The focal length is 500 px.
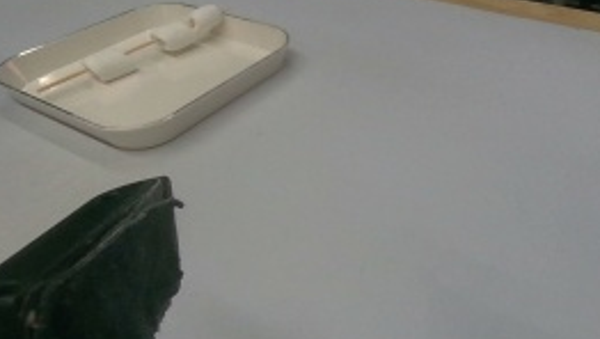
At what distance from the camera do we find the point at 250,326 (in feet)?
0.637

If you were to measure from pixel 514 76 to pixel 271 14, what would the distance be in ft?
0.703

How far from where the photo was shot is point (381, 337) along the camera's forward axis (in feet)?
0.602

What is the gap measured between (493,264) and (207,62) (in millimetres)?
248

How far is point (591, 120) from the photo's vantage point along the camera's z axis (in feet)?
0.900

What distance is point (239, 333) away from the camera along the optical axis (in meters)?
0.193

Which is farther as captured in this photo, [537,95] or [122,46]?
[122,46]

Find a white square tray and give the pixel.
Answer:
[216,85]

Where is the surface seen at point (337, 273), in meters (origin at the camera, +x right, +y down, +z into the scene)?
(0.017, 0.044, 0.209)

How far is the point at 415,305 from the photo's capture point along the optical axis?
0.192 metres

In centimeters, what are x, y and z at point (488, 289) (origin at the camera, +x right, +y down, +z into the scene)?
(7.7, 4.9, 19.3)

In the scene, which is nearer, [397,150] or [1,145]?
[397,150]

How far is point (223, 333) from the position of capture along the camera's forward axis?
194 mm

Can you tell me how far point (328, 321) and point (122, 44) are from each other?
296 millimetres

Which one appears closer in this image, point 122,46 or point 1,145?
point 1,145

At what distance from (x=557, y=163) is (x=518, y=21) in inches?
7.34

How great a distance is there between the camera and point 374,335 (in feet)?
0.605

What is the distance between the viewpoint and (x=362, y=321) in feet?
0.622
